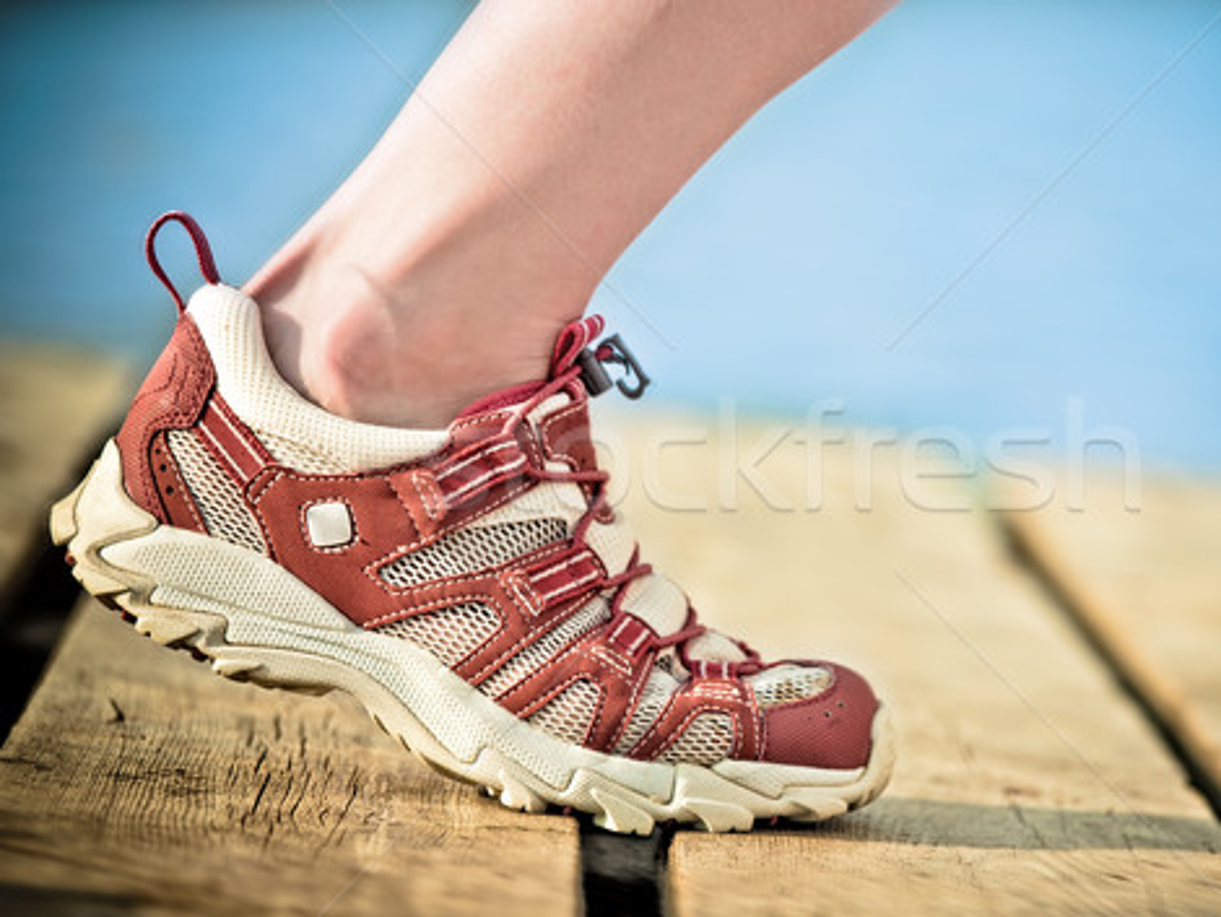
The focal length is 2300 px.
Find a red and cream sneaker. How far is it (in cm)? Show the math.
Position in the image: (450, 588)
Edges: (123, 432), (879, 791)
Apparent span = sqrt((879 - 123)^2 + (791 - 432)^2) = 837 px
Actual span: about 25.8 cm
Depth = focal length * actual span / apparent span = 2300 * 25.8 / 837 = 70.9 cm
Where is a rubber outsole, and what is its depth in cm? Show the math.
Position in the image: (409, 676)
Edges: (50, 528), (868, 801)
Apparent span = sqrt((868 - 50)^2 + (801 - 528)^2) = 862 px
Actual span: about 26.5 cm
Depth = focal length * actual span / apparent span = 2300 * 26.5 / 862 = 70.7 cm
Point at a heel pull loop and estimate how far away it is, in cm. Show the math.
Position in the image: (198, 253)
Edges: (167, 214), (183, 310)
Apparent span = sqrt((183 - 167)^2 + (310 - 214)^2) = 97 px
Actual span: about 3.0 cm
Depth = focal length * actual span / apparent span = 2300 * 3.0 / 97 = 71.1 cm
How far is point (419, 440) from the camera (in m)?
0.701
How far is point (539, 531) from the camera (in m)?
0.725
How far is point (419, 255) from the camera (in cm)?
69.3
